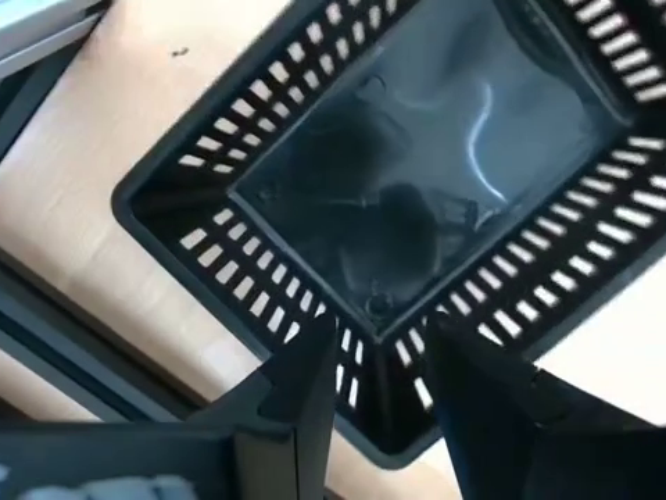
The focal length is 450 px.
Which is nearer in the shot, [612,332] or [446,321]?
[446,321]

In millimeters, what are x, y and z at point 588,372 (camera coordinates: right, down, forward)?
(106, 51, 183)

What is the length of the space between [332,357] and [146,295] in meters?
0.108

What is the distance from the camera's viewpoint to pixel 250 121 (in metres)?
0.130

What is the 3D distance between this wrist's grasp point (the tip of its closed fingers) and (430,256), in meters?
0.054

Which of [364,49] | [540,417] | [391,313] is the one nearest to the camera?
[540,417]

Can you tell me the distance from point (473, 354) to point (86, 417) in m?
0.162

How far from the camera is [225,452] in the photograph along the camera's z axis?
35 mm

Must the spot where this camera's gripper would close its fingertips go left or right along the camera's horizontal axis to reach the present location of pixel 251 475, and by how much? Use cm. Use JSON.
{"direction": "left", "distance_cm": 1.8}

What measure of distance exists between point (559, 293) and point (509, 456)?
60 mm

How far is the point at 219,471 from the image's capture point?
0.117 feet

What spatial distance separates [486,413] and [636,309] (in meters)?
0.143

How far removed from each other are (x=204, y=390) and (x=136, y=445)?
154 millimetres

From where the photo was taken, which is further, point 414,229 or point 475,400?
point 414,229

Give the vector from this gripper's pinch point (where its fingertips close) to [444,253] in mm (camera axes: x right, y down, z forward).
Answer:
(27, -18, 46)

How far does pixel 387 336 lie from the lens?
0.534ft

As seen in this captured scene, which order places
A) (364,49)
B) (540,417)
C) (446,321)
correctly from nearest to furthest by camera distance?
(540,417) < (446,321) < (364,49)

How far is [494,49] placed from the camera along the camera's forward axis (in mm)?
139

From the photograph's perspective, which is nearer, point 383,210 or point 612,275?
point 612,275

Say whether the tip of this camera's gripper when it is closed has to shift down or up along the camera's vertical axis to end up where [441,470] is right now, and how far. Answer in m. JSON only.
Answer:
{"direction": "down", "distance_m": 0.076}

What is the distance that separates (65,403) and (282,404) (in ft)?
0.501

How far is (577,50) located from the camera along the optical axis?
139 mm

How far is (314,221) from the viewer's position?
0.154 metres

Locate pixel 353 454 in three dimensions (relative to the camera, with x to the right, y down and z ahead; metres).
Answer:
(0.008, 0.086, 0.189)

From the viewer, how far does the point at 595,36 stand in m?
0.134

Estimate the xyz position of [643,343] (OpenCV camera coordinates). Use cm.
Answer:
(12.7, 3.8, 18.1)

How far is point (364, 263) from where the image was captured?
0.157 m
